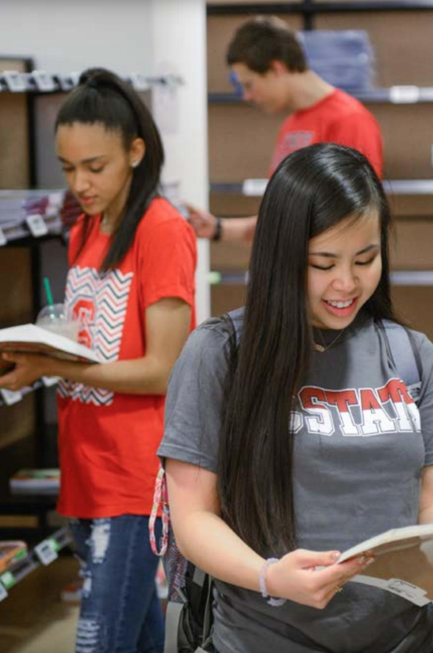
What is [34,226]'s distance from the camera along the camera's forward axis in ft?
15.7

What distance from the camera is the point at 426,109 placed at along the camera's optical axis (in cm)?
855

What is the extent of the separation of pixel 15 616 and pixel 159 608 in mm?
1723

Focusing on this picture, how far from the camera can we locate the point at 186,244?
148 inches

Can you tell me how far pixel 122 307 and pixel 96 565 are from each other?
21.6 inches

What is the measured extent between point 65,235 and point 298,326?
10.5ft

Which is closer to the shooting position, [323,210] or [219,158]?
[323,210]

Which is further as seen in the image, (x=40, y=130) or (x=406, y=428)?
(x=40, y=130)

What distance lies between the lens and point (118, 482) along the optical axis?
12.3 feet

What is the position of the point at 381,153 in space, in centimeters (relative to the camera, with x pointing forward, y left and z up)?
(593, -56, 59)

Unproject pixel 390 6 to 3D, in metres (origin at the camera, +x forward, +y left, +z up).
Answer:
(8.47, -0.84, 1.55)

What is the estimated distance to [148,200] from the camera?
3.87m

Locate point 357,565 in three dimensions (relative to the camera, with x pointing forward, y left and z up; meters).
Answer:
(2.11, -0.17, -0.29)

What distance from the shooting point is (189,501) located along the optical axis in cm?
237

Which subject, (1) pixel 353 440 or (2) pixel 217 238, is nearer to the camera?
(1) pixel 353 440

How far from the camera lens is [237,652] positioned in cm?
238

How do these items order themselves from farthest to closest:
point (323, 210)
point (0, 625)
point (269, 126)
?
point (269, 126) > point (0, 625) > point (323, 210)

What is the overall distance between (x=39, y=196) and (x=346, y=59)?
353 centimetres

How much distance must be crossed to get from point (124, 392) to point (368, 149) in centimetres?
232

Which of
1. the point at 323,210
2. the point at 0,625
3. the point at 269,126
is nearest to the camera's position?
the point at 323,210

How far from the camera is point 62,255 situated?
6.05 meters

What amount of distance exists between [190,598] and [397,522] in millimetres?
357

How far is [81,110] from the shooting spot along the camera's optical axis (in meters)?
3.87
